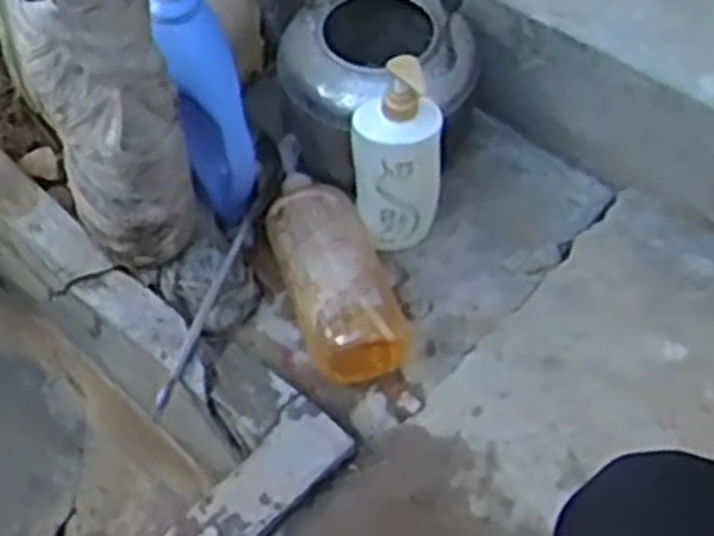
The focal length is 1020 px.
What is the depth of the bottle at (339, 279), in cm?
112.9
